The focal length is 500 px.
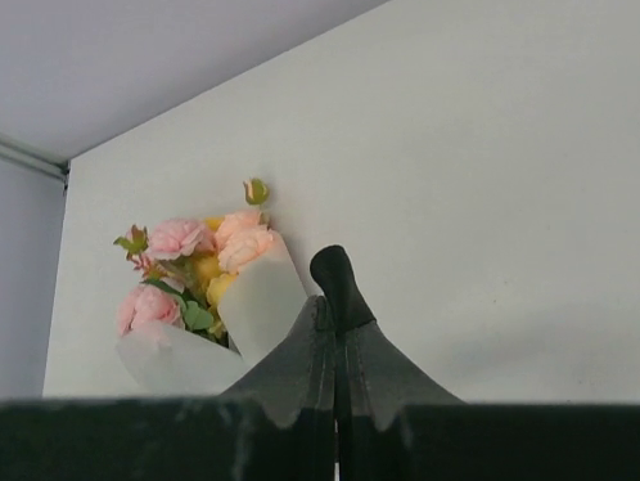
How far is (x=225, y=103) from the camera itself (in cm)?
68.8

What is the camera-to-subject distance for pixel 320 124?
586 mm

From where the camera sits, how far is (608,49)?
43.8cm

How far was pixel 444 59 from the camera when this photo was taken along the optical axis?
0.525 meters

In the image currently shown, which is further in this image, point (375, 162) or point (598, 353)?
point (375, 162)

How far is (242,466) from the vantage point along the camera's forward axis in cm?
3.6

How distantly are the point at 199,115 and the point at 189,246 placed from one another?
0.872 ft

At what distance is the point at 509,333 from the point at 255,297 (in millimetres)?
237

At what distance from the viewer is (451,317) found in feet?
1.429

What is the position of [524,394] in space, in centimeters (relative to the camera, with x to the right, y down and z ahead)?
(16.2, 12.1, 38.5)

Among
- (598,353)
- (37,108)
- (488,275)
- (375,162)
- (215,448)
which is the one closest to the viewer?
(215,448)

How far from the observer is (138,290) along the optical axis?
518 millimetres

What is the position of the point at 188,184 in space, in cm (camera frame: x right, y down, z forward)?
(-17.4, -7.4, 67.5)

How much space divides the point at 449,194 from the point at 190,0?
1.204ft

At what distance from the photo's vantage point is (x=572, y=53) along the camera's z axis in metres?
0.454

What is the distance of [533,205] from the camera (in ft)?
1.406

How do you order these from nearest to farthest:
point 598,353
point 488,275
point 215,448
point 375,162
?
1. point 215,448
2. point 598,353
3. point 488,275
4. point 375,162

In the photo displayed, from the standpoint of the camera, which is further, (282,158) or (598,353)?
(282,158)

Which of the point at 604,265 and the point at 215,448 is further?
the point at 604,265

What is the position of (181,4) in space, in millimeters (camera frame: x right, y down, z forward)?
(-157, -269, 579)

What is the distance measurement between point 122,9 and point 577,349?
23.10 inches

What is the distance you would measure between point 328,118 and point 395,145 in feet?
0.330

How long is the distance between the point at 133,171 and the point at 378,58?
0.400 m
